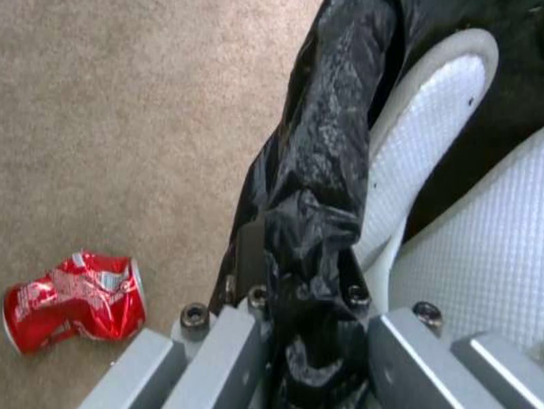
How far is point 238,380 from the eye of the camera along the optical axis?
0.078 meters

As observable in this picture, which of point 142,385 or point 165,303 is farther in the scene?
point 165,303

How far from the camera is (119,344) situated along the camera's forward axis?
356mm

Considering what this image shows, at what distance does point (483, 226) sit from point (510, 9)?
0.284 ft

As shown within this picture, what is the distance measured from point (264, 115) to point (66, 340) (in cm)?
34.6

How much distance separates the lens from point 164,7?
0.556 m

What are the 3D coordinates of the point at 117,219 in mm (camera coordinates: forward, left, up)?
(409, 192, -14)

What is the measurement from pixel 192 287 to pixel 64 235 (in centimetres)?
15.9

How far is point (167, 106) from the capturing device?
19.30 inches

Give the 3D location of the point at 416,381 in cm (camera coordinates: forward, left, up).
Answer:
(7.7, -3.3, -3.0)

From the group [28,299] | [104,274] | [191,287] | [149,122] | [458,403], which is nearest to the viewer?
[458,403]

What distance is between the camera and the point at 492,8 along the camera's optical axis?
14.6 centimetres

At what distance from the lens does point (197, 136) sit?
48.3 cm

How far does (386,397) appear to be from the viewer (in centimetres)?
8.8

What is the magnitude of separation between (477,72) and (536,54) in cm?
3.2

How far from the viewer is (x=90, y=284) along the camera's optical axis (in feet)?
1.097

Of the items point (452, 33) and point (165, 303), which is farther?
point (165, 303)

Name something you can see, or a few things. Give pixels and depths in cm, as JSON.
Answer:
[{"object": "glossy black plastic bag", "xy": [317, 198], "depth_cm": 10.7}, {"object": "crushed red can", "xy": [74, 300], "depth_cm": 31.8}]
